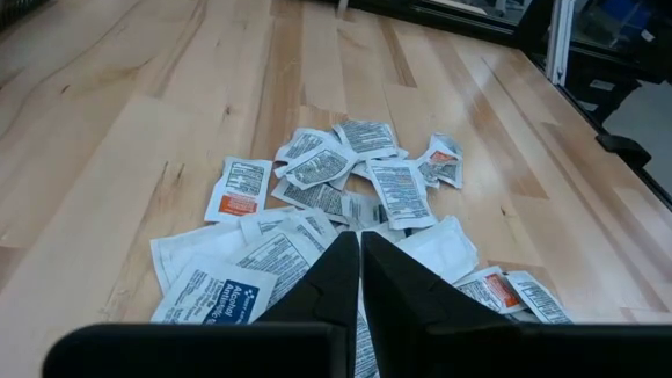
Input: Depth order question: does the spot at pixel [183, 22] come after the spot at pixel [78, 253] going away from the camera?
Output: yes
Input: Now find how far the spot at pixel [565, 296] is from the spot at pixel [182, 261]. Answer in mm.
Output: 241
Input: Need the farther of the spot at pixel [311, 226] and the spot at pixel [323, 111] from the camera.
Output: spot at pixel [323, 111]
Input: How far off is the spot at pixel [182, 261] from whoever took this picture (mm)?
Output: 193
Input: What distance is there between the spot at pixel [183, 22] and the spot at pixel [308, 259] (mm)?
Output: 323
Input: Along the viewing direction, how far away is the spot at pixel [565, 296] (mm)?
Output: 250
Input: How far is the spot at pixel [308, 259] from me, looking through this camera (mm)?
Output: 200
